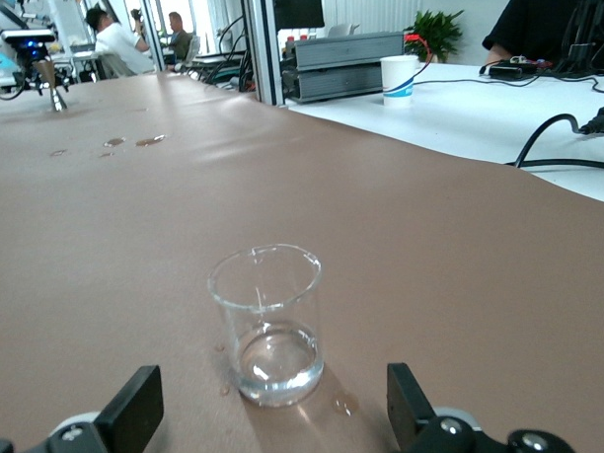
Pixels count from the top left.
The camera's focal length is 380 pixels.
<question>Which one is farther, camera-wise: the spot at pixel column 514, row 256 or the spot at pixel column 354, row 38? Return JSON.</question>
<answer>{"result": "spot at pixel column 354, row 38"}</answer>
<question>Out of the spot at pixel column 135, row 191 and the spot at pixel column 589, row 279, which is closer in? Return JSON.</question>
<answer>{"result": "spot at pixel column 589, row 279"}</answer>
<question>distance from the spot at pixel column 19, row 309 to the spot at pixel column 589, row 279, in meters? No need to be exact. Return JSON.</question>
<answer>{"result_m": 0.36}</answer>
<question>Between the spot at pixel column 48, row 402 and the spot at pixel column 19, row 309, which is at greater depth? Return JSON.</question>
<answer>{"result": "spot at pixel column 19, row 309"}</answer>
